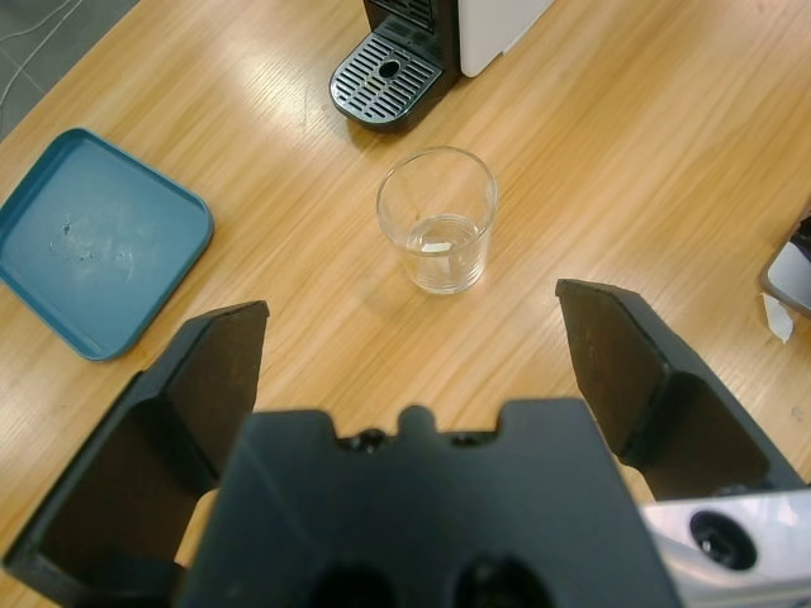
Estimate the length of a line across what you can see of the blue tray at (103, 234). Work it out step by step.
Actual size ≈ 17.2 cm
Edges: (38, 313), (149, 167)
Apparent size = √((149 - 38)² + (313 - 167)²) = 183 px
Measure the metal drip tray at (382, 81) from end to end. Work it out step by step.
Actual size ≈ 7.8 cm
Edges: (352, 118), (406, 49)
Apparent size = √((406 - 352)² + (118 - 49)²) = 88 px
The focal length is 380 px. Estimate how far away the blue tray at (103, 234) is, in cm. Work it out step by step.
Depth = focal length × actual size / apparent size = 380 × 17.2 / 183 = 35.7 cm
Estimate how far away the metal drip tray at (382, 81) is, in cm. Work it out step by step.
Depth = focal length × actual size / apparent size = 380 × 7.8 / 88 = 33.7 cm
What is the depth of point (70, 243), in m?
0.361
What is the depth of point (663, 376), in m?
0.073
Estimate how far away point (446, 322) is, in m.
0.290
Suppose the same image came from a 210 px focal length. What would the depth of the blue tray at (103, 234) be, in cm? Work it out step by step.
Depth = focal length × actual size / apparent size = 210 × 17.2 / 183 = 19.7 cm
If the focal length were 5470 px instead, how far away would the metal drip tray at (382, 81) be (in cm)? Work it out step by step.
Depth = focal length × actual size / apparent size = 5470 × 7.8 / 88 = 484.8 cm
